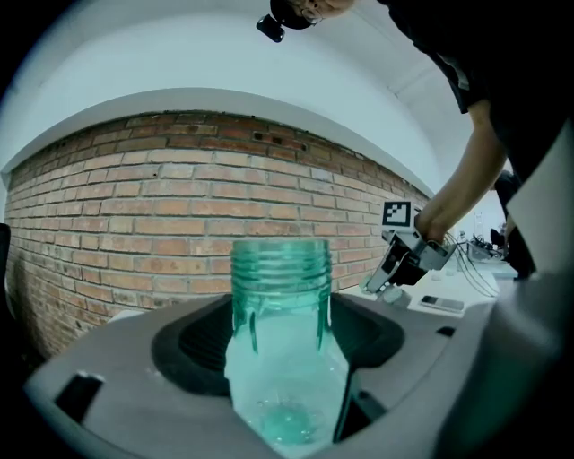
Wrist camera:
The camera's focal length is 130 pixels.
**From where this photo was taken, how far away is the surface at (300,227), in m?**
I'd estimate 0.493 metres.

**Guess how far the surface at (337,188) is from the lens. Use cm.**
57.8 centimetres, roughly.

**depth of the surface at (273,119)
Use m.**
Around 0.429 metres.

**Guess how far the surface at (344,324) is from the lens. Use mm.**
65 millimetres.

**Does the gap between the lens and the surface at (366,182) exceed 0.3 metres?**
yes

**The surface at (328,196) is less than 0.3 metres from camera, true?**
no

